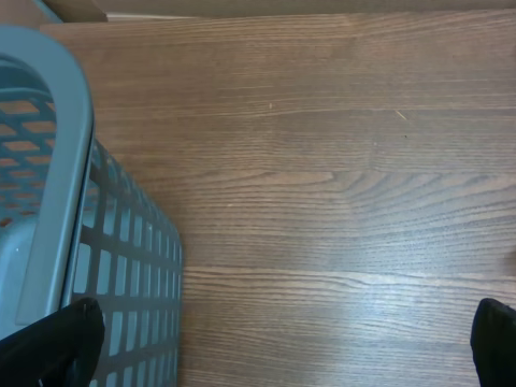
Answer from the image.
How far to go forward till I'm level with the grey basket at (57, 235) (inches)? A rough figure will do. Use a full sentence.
Ignoring sideways offset, the grey basket at (57, 235) is ahead of the fingertips along the gripper's axis by 2in.

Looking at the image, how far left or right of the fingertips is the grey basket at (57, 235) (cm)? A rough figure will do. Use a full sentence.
The horizontal offset in the image from the tool tip to the grey basket at (57, 235) is 10cm left.

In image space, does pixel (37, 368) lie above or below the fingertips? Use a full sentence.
Pixel (37, 368) appears below the fingertips in the picture.

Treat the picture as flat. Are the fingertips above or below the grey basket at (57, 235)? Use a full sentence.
The fingertips appear below the grey basket at (57, 235) in the picture.

